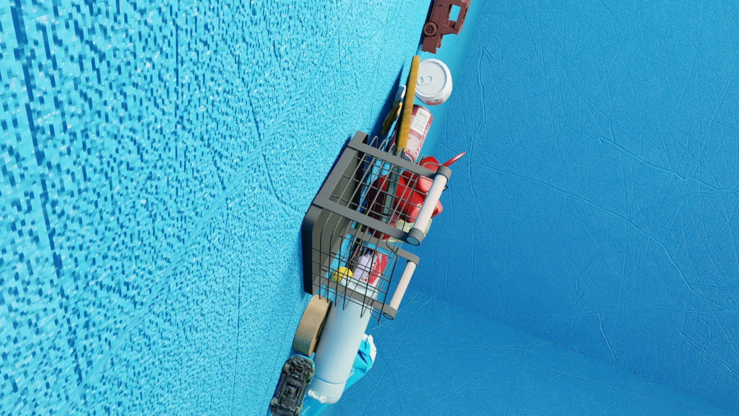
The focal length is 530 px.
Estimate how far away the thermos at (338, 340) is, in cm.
86.0
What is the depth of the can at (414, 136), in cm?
105.1
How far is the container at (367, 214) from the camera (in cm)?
70.5
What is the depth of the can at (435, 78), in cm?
102.8
